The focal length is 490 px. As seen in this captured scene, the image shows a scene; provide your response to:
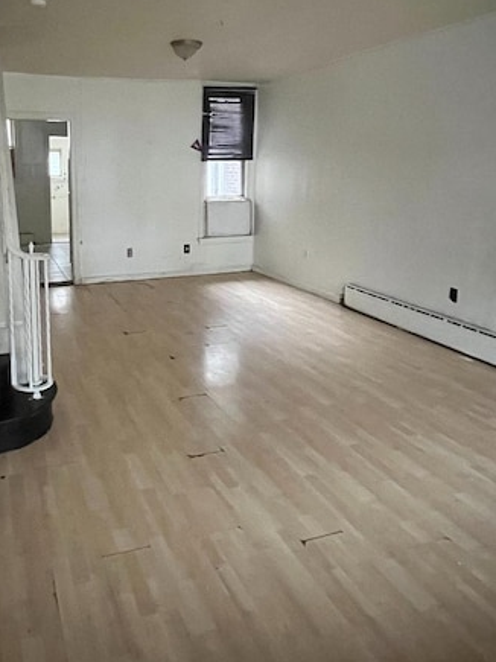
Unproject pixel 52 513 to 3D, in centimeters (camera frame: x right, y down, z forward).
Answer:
(-82, 73, 205)

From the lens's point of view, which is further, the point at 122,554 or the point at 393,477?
the point at 393,477

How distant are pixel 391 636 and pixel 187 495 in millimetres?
866

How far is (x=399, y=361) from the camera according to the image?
3.97 meters

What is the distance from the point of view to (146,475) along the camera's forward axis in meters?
2.36

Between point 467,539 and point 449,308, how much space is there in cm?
238

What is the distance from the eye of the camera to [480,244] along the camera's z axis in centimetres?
392

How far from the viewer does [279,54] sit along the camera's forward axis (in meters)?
4.34

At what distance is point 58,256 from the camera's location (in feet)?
22.2

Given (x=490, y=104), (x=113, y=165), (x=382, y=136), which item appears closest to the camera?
(x=490, y=104)

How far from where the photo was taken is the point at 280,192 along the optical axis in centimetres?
596

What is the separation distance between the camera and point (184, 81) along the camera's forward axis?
214 inches

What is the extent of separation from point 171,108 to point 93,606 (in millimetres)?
5206

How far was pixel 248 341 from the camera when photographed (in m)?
4.15

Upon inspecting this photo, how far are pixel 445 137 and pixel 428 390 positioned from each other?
6.46 ft

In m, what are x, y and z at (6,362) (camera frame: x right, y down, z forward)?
(-1.33, 0.17, 2.56)

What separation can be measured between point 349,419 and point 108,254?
3.70 meters

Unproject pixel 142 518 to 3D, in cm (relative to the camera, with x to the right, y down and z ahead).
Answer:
(-45, 73, 210)

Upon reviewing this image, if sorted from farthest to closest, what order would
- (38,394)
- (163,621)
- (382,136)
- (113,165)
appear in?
(113,165)
(382,136)
(38,394)
(163,621)

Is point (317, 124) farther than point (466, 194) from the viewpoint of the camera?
Yes

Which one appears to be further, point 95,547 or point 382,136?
point 382,136

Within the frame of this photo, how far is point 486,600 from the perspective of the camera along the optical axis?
1958 mm

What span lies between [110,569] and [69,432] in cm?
96
